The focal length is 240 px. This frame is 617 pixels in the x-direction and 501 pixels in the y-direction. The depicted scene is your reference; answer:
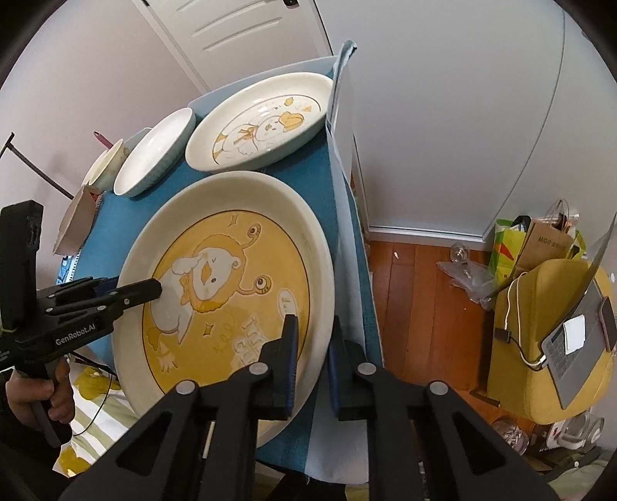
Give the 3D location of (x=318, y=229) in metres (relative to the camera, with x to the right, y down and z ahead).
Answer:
(0.006, -0.016, 0.119)

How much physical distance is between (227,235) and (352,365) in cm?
13.2

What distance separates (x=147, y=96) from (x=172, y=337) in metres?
1.227

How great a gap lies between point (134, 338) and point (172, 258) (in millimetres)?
81

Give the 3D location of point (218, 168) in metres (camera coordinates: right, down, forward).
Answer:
(-0.081, -0.085, 0.195)

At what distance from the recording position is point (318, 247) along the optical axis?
0.114 m

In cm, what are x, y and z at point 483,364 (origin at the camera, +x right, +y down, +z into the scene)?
(62.0, 36.1, 60.4)

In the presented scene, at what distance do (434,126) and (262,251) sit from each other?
19.33 inches

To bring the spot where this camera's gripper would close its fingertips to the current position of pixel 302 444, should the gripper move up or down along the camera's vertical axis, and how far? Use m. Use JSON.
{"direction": "down", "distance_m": 0.071}

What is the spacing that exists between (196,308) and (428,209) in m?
0.729

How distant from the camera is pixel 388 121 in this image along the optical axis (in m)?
0.437

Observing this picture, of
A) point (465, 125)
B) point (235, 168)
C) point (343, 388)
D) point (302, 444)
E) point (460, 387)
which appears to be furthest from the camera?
point (460, 387)

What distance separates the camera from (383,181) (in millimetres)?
628

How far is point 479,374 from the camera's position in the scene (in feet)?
1.956

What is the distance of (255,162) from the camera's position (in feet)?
0.622

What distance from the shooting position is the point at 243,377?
7.2 cm

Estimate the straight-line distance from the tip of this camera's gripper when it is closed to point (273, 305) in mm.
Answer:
26

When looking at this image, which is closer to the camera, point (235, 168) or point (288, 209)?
point (288, 209)

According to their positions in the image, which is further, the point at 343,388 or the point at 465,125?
the point at 465,125

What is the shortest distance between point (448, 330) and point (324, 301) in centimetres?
81.1

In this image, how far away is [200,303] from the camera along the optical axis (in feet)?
0.518

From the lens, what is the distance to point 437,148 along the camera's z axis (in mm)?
457

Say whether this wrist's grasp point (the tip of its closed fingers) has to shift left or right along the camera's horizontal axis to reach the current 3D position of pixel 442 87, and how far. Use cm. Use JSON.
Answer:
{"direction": "right", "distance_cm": 26.0}

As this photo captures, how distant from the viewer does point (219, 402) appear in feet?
0.212

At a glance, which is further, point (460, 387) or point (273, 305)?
point (460, 387)

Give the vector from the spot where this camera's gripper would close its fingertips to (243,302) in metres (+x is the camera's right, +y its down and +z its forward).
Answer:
(-0.042, -0.010, 0.019)

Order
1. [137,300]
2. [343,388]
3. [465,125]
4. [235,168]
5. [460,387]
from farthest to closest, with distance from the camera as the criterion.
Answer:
[460,387] → [465,125] → [235,168] → [137,300] → [343,388]
